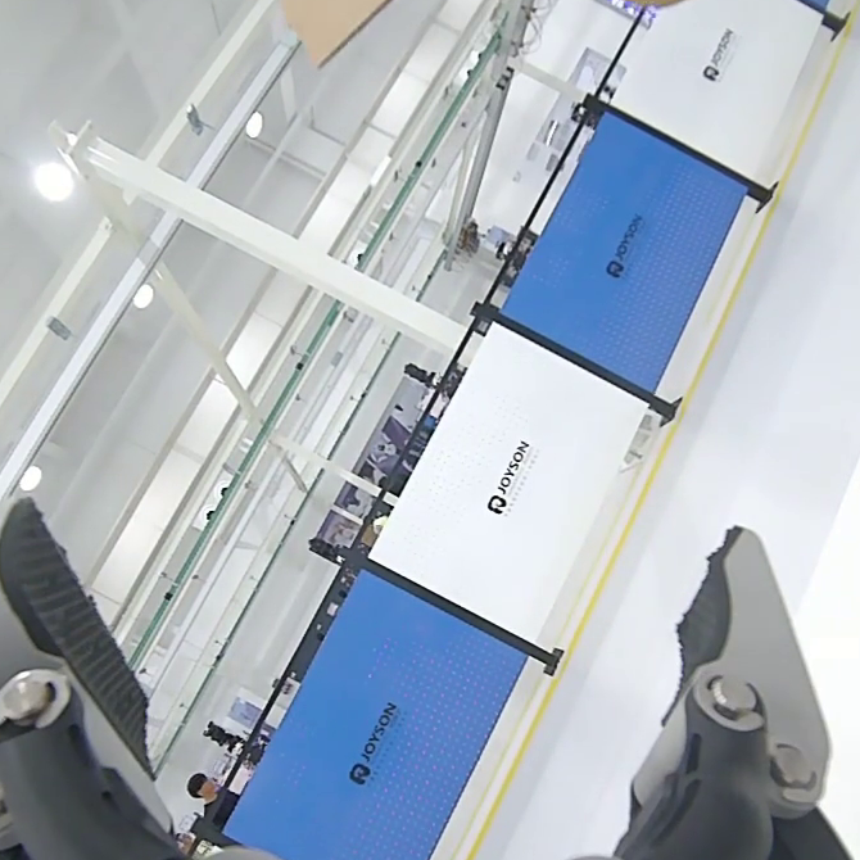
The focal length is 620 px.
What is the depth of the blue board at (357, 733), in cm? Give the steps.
Physical span: about 85.7 cm
Opposite edges: (294, 702), (463, 786)
Span in pixels = sqrt((463 - 294)^2 + (786 - 702)^2) = 189 px
Distance from the camera = focal length * physical span / span in pixels = 620 * 85.7 / 189 = 281.1 cm
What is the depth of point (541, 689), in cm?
285.2
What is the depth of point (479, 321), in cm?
321.2
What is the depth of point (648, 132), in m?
3.184
